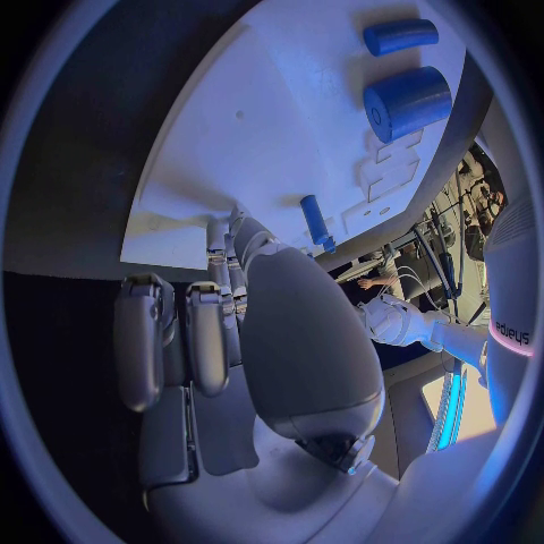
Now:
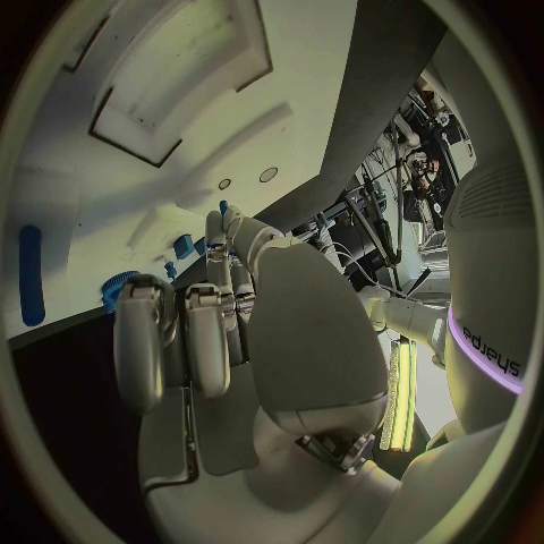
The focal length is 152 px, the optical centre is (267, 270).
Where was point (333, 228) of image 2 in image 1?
[400, 259]
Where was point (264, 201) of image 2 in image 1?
[371, 225]
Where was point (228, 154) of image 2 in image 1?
[377, 199]
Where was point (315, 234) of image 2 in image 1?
[380, 263]
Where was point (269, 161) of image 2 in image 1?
[387, 203]
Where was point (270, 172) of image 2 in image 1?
[384, 209]
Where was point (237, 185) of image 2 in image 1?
[370, 213]
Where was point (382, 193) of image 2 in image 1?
[447, 227]
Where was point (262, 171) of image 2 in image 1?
[382, 208]
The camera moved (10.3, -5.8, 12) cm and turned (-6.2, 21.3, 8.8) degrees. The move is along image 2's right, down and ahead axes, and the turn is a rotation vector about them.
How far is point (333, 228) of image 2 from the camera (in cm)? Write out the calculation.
Match in image 1: (400, 259)
Lens distortion: too large to triangulate
Depth ≈ 144.4 cm
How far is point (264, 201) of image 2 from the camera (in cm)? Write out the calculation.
Match in image 1: (371, 225)
Lens distortion: too large to triangulate
Depth ≈ 22.3 cm
